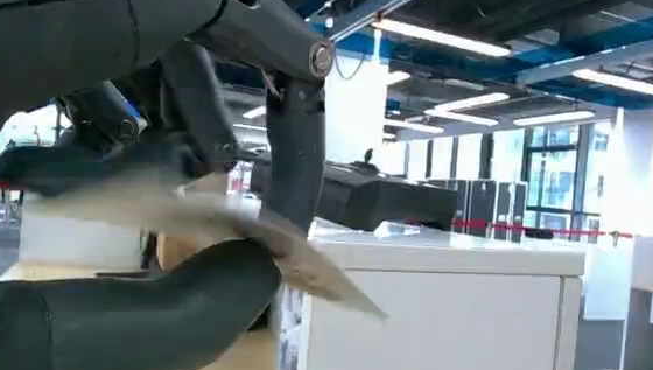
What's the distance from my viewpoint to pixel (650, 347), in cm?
213.6 cm
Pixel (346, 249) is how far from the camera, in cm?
27.8 cm
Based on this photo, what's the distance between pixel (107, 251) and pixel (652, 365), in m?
2.217 m
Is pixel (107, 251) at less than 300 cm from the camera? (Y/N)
Y
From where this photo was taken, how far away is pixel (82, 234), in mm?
1378 mm
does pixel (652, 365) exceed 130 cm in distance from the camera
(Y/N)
Y
